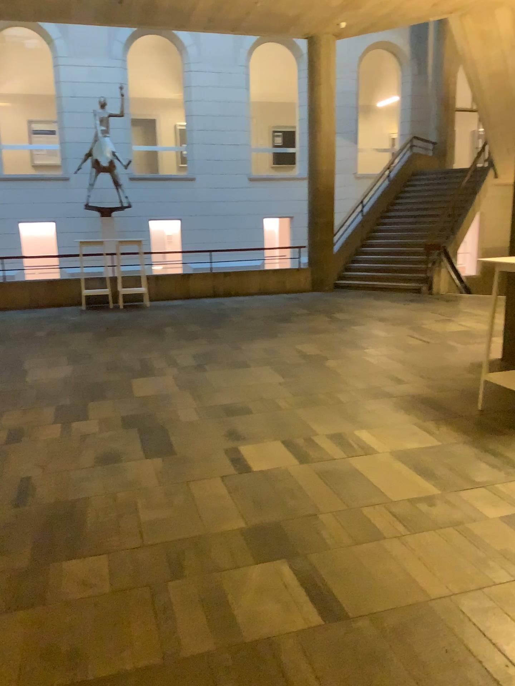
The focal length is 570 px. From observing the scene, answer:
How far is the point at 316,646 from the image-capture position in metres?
2.05

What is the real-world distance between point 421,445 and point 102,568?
2205mm

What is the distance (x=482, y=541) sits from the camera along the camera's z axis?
2.66 metres

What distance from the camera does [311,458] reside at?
3.64 metres

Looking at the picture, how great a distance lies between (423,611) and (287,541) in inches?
28.2

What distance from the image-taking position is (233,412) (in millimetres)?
4527

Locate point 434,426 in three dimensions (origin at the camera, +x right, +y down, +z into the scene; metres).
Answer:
(1.29, 0.66, 4.12)

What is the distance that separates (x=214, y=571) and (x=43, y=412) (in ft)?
8.43

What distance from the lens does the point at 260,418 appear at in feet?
14.4

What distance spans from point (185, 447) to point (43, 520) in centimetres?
113

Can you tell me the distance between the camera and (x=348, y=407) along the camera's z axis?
4.57 metres

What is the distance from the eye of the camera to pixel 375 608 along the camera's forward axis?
87.9 inches

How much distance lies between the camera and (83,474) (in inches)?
136

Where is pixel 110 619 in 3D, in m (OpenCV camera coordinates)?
(-0.57, 1.10, 2.20)

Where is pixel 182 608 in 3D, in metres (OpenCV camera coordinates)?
(-0.29, 1.08, 2.26)

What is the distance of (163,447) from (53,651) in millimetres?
1871

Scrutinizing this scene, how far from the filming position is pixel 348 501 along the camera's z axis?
307cm
